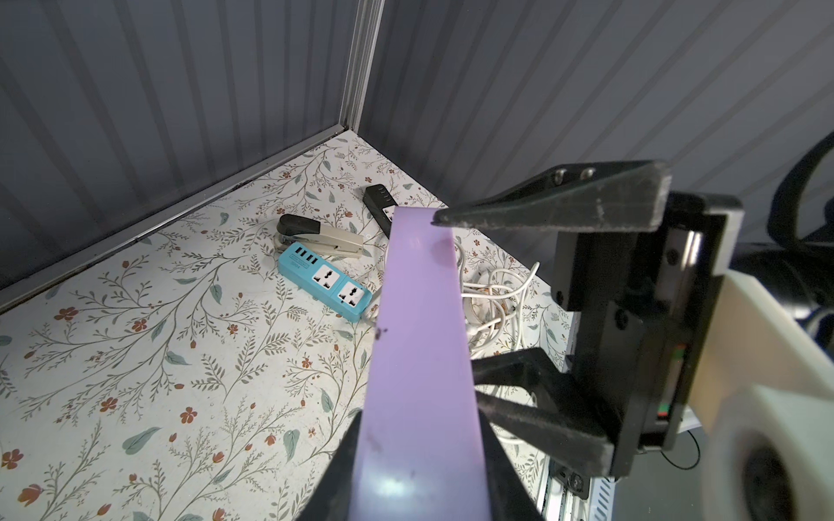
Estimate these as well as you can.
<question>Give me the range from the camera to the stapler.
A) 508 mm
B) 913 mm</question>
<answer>A</answer>
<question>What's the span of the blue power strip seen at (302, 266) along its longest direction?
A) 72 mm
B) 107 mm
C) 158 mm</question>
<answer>C</answer>
